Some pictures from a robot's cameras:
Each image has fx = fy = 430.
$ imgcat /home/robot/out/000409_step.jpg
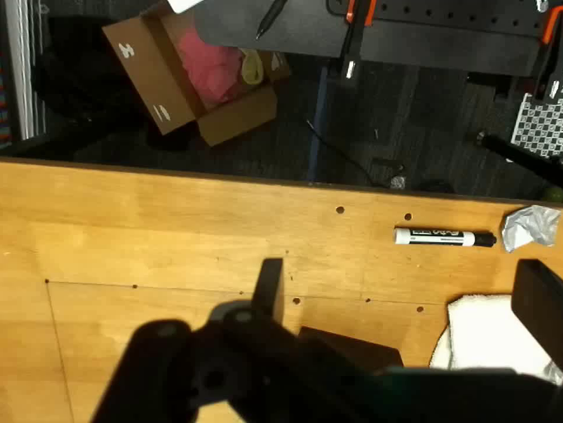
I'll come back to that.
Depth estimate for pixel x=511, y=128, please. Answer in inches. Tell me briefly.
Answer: Estimated at 51.8 in.
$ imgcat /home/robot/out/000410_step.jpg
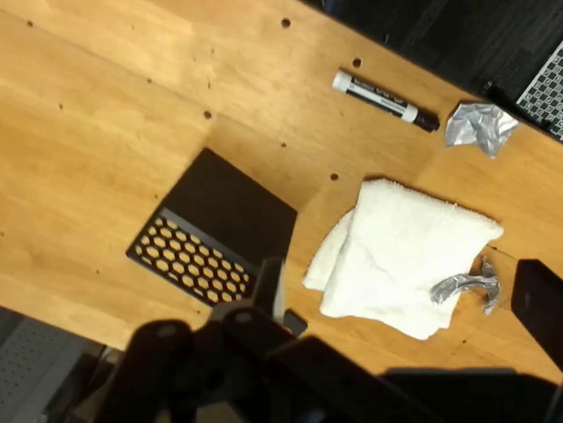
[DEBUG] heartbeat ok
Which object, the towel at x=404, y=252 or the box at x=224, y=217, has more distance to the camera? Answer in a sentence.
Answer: The towel is the farther one.
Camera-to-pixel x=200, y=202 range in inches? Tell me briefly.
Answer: Around 16.7 in.
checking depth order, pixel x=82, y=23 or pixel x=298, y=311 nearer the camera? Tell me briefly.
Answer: Pixel x=82, y=23.
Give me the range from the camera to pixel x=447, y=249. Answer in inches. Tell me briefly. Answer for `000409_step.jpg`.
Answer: Somewhere near 19.8 in.
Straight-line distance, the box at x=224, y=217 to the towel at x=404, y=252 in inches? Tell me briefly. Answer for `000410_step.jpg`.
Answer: About 9.2 in, straight-line.
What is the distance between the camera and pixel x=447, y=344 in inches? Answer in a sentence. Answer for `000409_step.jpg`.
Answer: The camera is 21.7 in from pixel x=447, y=344.
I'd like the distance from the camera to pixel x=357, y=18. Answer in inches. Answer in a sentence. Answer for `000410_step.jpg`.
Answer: It's about 47.8 in away.
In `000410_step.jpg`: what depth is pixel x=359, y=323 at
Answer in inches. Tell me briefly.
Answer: Estimated at 24.1 in.
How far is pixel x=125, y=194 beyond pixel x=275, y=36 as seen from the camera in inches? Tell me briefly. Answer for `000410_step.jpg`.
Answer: 5.1 in, approximately.
